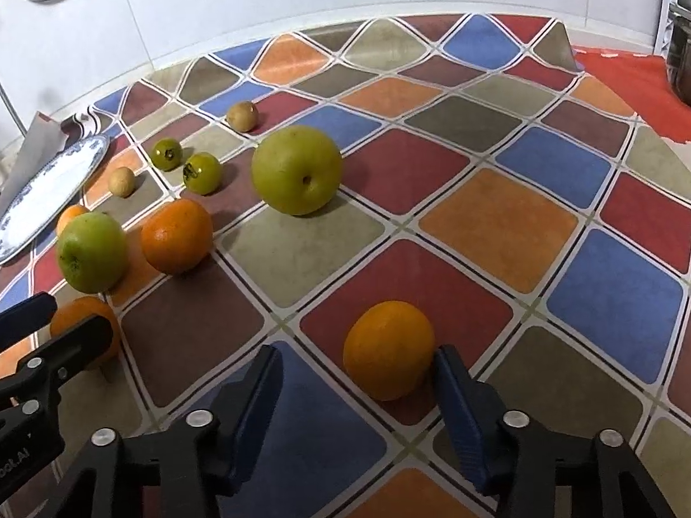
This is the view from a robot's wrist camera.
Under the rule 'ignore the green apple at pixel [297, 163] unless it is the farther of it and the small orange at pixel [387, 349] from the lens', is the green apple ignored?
No.
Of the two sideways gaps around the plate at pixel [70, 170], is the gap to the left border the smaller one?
Yes.
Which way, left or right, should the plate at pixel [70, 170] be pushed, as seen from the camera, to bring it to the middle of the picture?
Right.
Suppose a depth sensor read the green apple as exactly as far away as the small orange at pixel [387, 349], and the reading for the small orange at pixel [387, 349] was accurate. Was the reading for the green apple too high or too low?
Too low.
